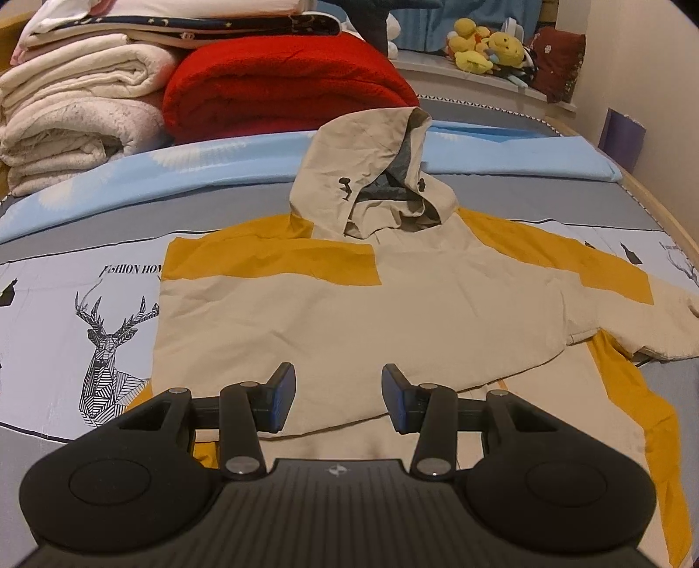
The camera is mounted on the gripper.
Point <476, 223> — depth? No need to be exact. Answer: 19 inches
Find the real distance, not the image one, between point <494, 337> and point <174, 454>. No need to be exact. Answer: 14 inches
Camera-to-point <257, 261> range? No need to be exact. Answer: 14 inches
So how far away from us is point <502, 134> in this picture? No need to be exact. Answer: 32 inches
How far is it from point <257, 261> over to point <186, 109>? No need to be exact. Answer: 17 inches
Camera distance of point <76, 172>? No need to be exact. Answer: 21 inches
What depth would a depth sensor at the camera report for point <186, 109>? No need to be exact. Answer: 21 inches
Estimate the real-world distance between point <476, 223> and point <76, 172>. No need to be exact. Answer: 34 inches
